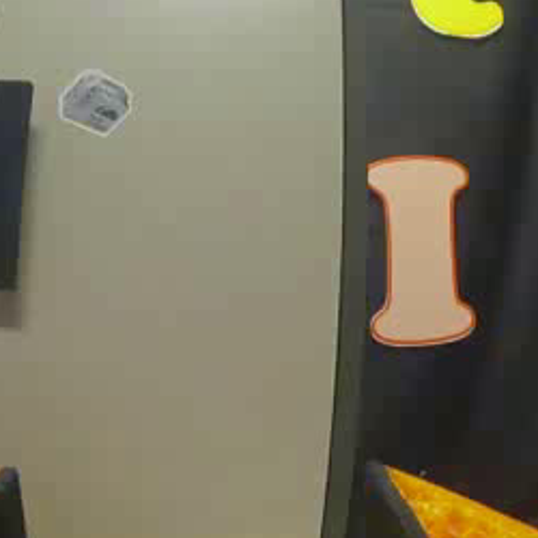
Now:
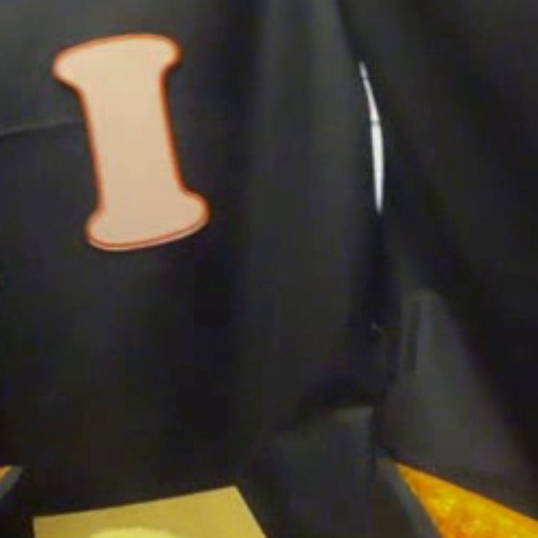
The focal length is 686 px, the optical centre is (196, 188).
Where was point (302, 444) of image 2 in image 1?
out of view
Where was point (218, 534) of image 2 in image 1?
out of view
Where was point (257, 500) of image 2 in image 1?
out of view
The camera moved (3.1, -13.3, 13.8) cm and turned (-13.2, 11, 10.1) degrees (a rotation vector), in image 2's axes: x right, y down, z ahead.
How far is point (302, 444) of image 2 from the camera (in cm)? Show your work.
Same point in image 1: out of view, so can't triangulate
Estimated depth ≈ 89.7 cm
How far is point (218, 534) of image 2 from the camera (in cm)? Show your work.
Same point in image 1: out of view, so can't triangulate
Estimated depth ≈ 69.1 cm
